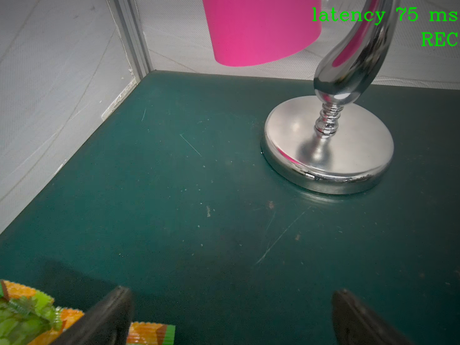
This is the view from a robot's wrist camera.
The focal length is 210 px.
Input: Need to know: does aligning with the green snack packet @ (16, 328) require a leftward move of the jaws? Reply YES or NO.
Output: YES
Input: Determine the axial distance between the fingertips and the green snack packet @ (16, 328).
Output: 1.2 cm
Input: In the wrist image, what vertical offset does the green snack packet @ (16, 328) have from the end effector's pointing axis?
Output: down: 4.0 cm
